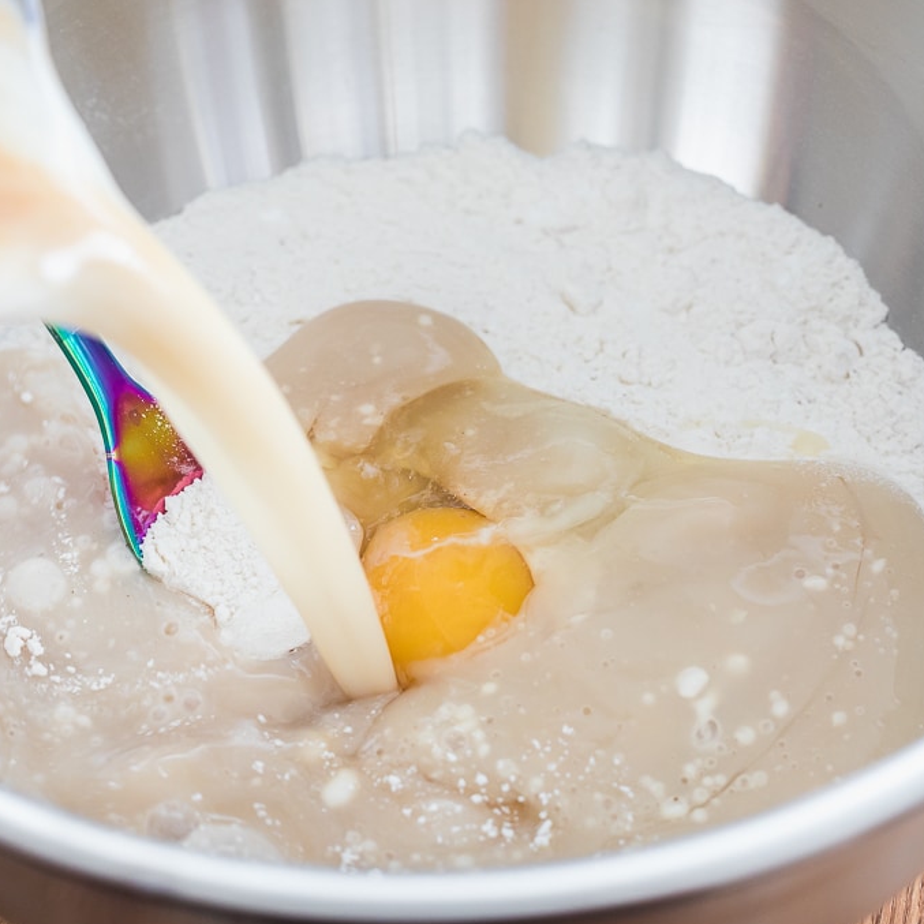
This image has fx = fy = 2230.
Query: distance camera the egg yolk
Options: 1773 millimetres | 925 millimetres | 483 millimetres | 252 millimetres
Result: 483 millimetres
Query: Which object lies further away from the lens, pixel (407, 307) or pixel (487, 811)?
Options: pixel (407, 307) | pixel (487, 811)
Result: pixel (407, 307)
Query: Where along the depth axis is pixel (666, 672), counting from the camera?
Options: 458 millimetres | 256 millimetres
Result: 458 millimetres
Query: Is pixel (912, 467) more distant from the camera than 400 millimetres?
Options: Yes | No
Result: Yes
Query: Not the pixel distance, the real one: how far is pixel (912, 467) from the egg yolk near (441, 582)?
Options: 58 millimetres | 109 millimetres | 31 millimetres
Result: 109 millimetres
